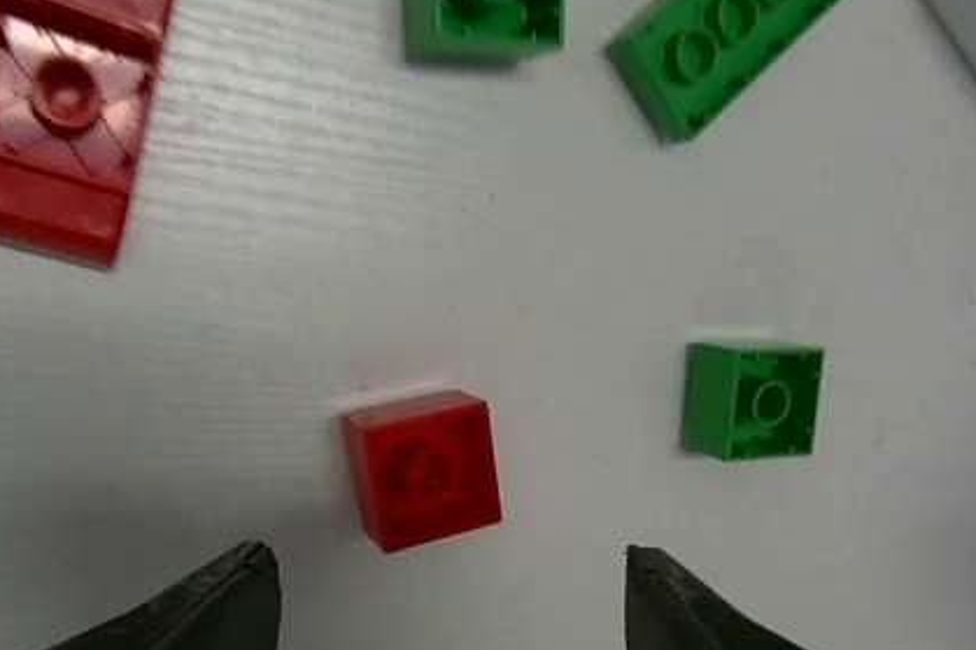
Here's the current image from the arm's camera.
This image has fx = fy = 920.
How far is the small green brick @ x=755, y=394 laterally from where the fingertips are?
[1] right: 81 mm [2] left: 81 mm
1
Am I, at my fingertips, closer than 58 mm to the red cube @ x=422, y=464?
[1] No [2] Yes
1
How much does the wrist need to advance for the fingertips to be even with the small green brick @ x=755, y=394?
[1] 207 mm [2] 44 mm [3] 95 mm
3
